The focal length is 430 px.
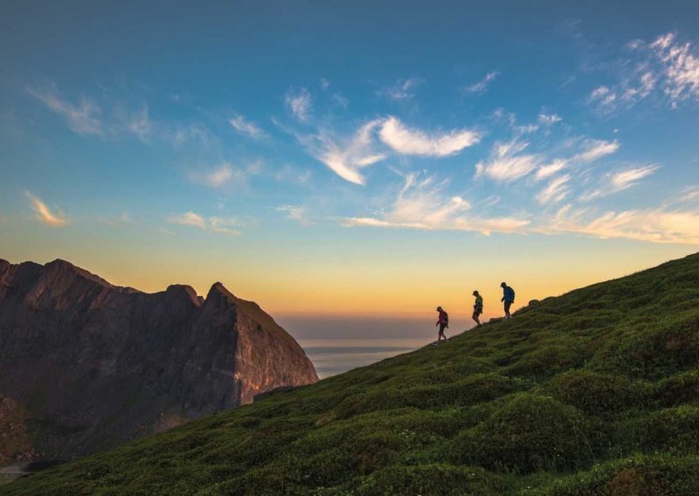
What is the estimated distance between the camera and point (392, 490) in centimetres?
1437

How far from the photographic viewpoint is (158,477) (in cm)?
2602

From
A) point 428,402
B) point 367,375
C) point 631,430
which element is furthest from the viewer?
point 367,375

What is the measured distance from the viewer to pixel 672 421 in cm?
1462

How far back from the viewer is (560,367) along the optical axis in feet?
84.4

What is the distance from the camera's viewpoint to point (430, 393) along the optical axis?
26656 millimetres

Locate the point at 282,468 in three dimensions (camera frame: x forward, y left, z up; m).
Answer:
(19.41, 2.99, -9.86)

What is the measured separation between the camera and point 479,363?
104 ft

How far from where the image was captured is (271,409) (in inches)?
1740

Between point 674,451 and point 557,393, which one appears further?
point 557,393

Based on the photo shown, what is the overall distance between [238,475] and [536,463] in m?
14.7

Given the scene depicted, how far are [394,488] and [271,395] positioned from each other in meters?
63.5

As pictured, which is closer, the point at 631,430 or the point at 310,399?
the point at 631,430

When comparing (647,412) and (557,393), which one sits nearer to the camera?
(647,412)

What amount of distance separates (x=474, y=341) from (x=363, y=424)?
23829mm

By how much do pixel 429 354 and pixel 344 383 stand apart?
1008cm

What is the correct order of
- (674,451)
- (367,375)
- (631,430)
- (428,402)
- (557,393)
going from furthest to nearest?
1. (367,375)
2. (428,402)
3. (557,393)
4. (631,430)
5. (674,451)

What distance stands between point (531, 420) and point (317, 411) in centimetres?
2236

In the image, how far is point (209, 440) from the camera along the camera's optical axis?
34938 mm

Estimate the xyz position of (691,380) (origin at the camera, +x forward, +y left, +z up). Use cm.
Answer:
(1741, -1372, -531)

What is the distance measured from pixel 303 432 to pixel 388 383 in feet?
31.3

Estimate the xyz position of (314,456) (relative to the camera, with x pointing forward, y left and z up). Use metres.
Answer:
(19.94, 1.63, -9.57)

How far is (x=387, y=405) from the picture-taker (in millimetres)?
26781
